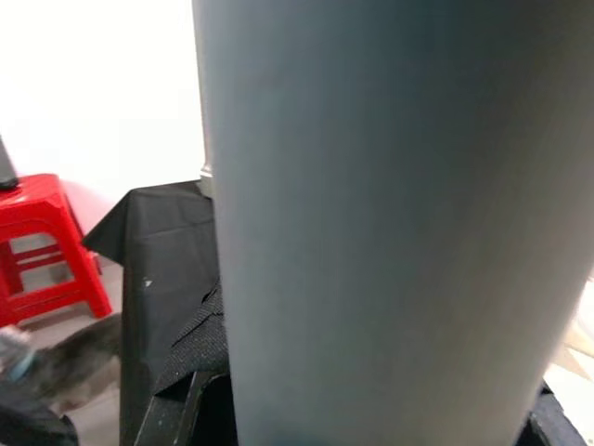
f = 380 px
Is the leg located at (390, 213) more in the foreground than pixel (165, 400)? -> yes
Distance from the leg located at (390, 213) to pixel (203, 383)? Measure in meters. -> approximately 0.046 meters
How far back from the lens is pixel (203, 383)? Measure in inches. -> approximately 2.6 inches
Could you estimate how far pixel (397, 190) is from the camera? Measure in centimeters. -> approximately 4.1 centimeters
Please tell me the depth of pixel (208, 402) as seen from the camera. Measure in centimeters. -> approximately 6.5 centimeters
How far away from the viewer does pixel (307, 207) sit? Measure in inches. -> approximately 1.8 inches
